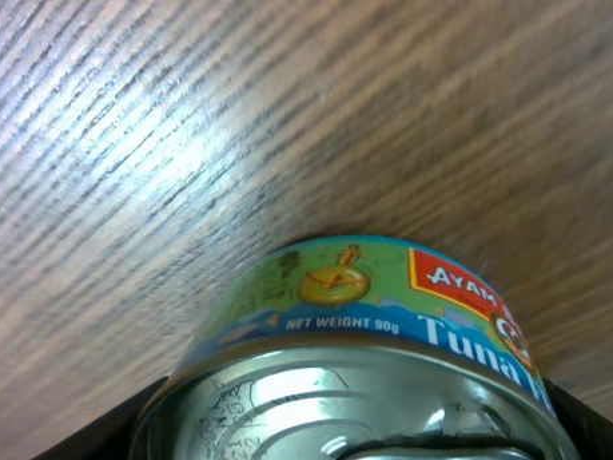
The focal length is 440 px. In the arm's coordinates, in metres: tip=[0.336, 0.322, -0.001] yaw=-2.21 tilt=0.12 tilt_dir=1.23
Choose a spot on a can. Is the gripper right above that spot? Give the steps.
Can: at (354, 376)
Where the gripper would land: (359, 368)
Error right in the picture ≈ 0.002 m
Error up in the picture ≈ 0.026 m
Picture right, in the arm's axes = (cos(yaw), sin(yaw)) = (cos(-2.21), sin(-2.21)) = (-0.597, -0.803)
Picture up, in the arm's axes = (-sin(yaw), cos(yaw)) = (0.803, -0.597)
Move = error right · picture right + error up · picture up = 0.002 · (-0.597, -0.803) + 0.026 · (0.803, -0.597) = (0.020, -0.017) m
Goal = tip + move = (0.336, 0.322) + (0.020, -0.017) = (0.356, 0.305) m
Length of the move = √(0.020² + (-0.017)²) = 0.026 m
Lined up (within 0.02 m)? 0.026 ≥ 0.02, so no
